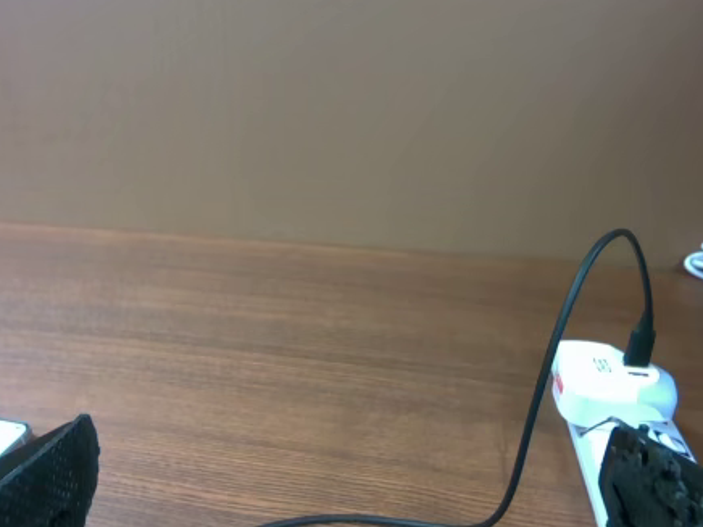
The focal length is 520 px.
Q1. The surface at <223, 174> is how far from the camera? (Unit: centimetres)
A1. 63.9 centimetres, roughly.

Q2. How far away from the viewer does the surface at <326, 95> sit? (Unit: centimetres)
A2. 58.4 centimetres or so.

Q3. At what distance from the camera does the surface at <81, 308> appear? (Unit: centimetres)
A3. Maybe 50.6 centimetres.

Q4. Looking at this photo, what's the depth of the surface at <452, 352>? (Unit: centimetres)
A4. It's roughly 45.2 centimetres from the lens.

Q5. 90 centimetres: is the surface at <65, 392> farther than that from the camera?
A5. no

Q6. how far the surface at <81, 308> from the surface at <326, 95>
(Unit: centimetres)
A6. Just about 33.9 centimetres.

